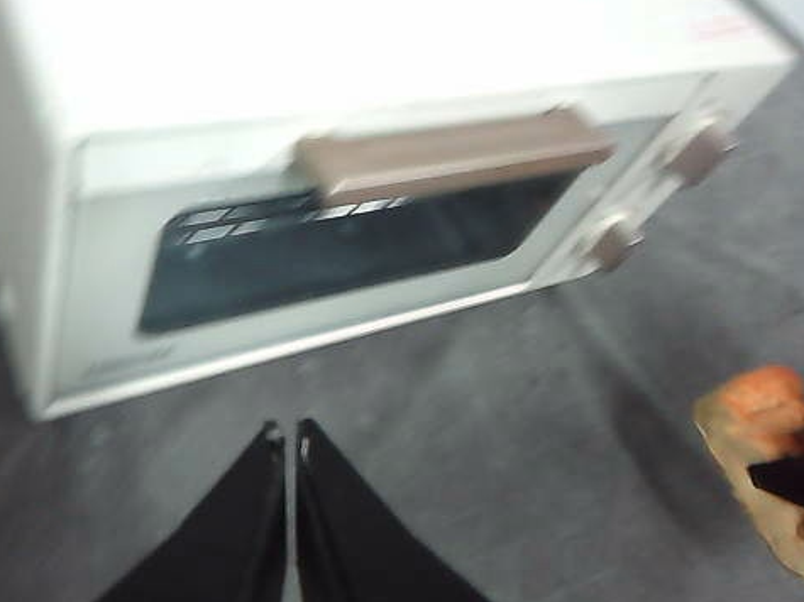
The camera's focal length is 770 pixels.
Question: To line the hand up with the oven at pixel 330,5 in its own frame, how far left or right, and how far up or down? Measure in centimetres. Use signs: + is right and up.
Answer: 1.5, 6.0

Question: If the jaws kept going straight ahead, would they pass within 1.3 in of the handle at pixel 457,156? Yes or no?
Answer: No

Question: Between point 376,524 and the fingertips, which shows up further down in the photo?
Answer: Point 376,524

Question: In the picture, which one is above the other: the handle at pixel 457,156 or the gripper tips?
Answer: The handle at pixel 457,156

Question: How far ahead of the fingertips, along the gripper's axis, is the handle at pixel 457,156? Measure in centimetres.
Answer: 15.7

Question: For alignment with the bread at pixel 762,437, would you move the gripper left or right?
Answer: right

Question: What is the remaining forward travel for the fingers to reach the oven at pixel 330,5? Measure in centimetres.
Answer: 18.9

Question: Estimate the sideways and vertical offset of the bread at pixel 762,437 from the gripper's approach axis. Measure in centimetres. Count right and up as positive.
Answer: 22.5, -13.8

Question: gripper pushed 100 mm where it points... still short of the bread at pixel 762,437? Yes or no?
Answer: Yes

